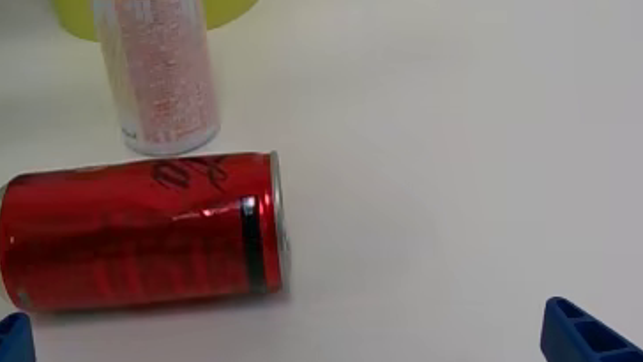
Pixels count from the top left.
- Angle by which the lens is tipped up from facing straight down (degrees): 54
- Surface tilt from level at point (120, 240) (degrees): 62
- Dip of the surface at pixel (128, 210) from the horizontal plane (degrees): 42
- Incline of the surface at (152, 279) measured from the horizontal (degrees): 89
